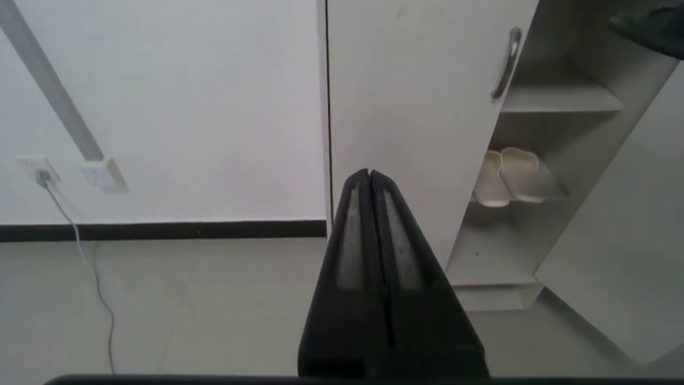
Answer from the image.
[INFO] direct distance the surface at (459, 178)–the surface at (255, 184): 60.2 cm
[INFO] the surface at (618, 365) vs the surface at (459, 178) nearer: the surface at (459, 178)
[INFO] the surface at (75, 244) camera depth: 115.2 cm
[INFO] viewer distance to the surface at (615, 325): 75.2 cm
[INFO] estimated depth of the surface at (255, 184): 101.7 cm
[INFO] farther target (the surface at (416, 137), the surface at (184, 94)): the surface at (184, 94)
